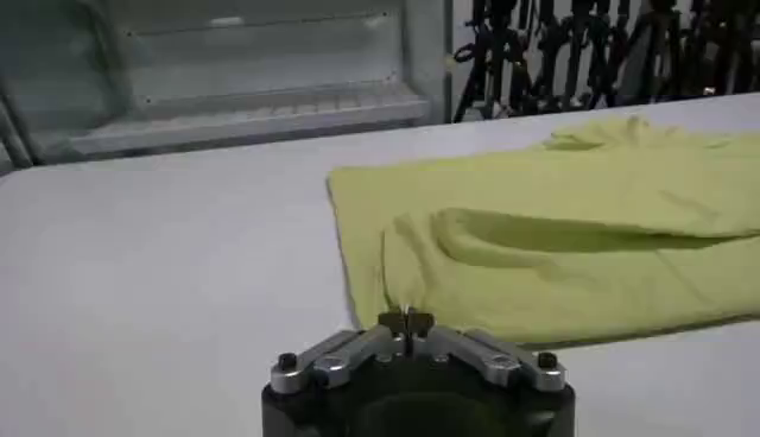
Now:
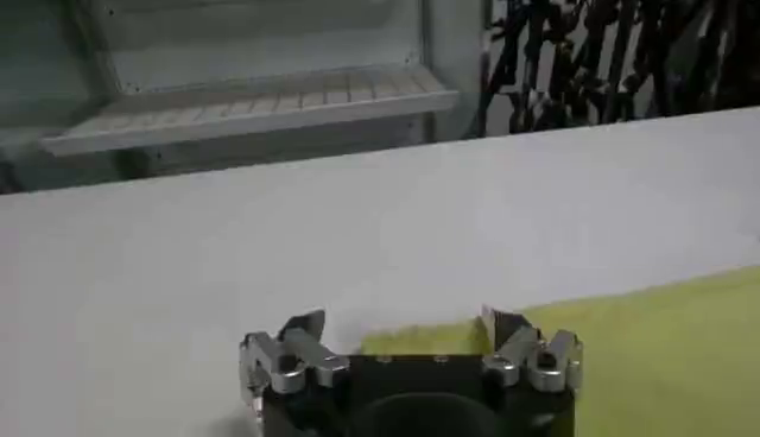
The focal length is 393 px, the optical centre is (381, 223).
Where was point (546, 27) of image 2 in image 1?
[507, 49]
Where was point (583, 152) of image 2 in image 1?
[507, 133]
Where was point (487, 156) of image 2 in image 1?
[435, 136]
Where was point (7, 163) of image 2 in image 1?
[42, 156]
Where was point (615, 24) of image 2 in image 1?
[566, 46]
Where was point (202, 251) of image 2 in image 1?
[220, 190]
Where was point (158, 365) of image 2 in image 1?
[196, 240]
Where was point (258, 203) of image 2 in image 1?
[259, 165]
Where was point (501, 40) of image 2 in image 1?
[471, 61]
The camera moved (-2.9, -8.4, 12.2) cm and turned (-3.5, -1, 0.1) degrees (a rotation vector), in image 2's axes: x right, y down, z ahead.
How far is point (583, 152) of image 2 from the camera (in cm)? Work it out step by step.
In image 1: (507, 133)
Lens distortion: small
With the camera's turn undone = (507, 133) rotated by (3.5, 1, -0.1) degrees = (517, 107)
Shift in x = 517 − 583 = -66 px
Pixels from centre = 517 − 381 = 136 px
Depth = (focal length × move right − pixels from centre × move ahead) / shift = (393 × (-2.9) − 136 × 12.2) / (-66) = (-1139.7 − 1659.2) / (-66) = -2798.9 / (-66) = 42.4 cm
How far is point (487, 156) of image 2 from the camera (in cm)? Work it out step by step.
In image 1: (435, 136)
Lens distortion: small
With the camera's turn undone = (435, 136) rotated by (3.5, 1, -0.1) degrees = (443, 110)
Shift in y = 110 − 156 = -46 px
Pixels from centre = 110 − 223 = -113 px
Depth = (focal length × move down − pixels from centre × move ahead) / shift = (393 × (-8.4) − (-113) × 12.2) / (-46) = (-3301.2 − (-1378.6)) / (-46) = -1922.6 / (-46) = 41.8 cm
